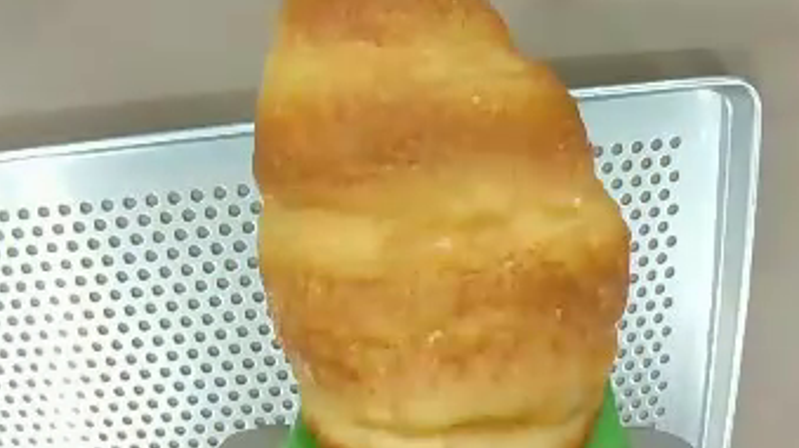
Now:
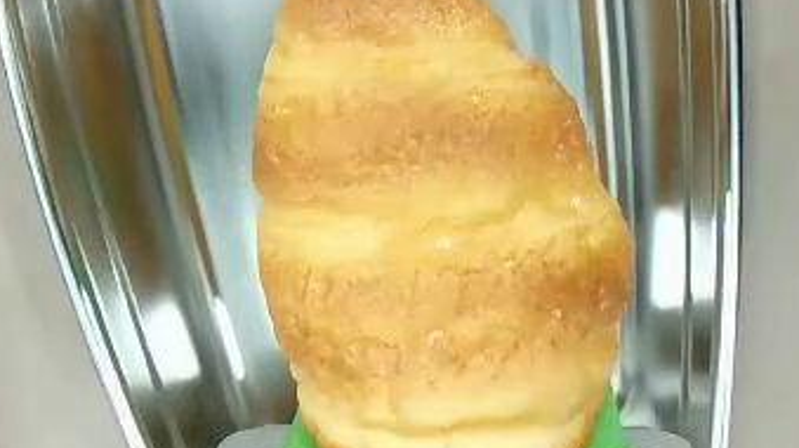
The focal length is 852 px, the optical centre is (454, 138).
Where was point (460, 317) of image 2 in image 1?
moved
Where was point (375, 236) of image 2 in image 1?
moved
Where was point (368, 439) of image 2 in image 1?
moved
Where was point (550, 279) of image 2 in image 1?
moved
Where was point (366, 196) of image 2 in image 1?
moved
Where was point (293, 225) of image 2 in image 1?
moved
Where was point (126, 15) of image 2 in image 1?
out of view
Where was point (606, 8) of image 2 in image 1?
out of view
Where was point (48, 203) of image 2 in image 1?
out of view
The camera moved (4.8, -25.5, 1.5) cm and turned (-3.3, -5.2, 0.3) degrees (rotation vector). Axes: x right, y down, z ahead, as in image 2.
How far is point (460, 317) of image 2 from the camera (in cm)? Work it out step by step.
Match in image 1: it moved, so can't triangulate
Depth ≈ 9.9 cm
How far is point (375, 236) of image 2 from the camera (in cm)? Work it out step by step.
Match in image 1: it moved, so can't triangulate
Depth ≈ 10.2 cm
